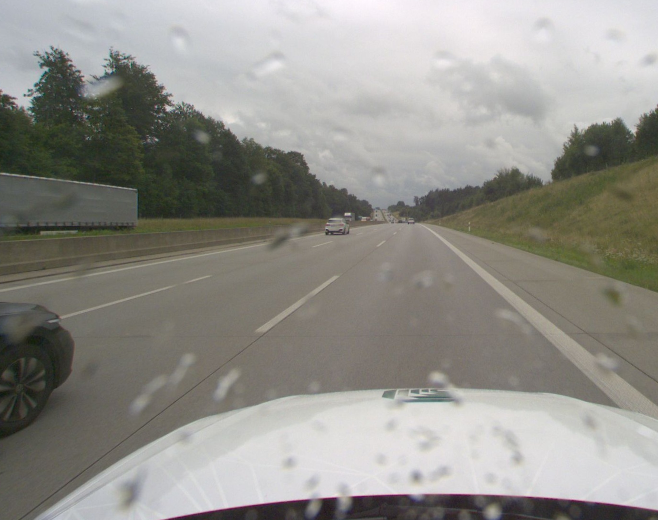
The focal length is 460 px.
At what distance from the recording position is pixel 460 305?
7689mm

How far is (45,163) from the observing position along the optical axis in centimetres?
6504

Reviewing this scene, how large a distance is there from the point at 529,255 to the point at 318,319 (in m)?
12.4

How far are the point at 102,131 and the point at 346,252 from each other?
73.4 m

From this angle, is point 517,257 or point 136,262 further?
point 136,262

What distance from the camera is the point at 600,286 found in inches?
351

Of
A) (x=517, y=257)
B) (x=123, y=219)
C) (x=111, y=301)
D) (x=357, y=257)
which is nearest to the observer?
(x=111, y=301)

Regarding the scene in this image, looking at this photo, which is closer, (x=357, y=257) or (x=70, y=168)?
(x=357, y=257)

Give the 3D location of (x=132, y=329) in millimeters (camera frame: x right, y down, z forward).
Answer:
(-2621, 910, 7161)

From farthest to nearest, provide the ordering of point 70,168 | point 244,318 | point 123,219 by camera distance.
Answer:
point 70,168
point 123,219
point 244,318

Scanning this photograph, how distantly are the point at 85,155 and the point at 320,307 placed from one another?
8200 cm

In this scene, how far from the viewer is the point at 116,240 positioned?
1938 cm

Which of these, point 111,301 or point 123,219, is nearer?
point 111,301

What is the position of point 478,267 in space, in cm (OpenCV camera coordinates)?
(446, 24, 1319)

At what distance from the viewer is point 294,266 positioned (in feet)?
49.4

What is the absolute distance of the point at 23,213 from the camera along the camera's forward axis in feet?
98.2

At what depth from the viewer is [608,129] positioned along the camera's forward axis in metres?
64.8

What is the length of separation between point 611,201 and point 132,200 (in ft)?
119

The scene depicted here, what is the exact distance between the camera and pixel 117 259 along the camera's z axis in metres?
19.2

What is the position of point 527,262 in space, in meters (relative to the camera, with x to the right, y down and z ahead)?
(6.45, 0.10, 14.18)

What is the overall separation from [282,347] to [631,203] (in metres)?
28.0

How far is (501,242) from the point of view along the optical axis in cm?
2476

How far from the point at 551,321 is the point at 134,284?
9639 mm
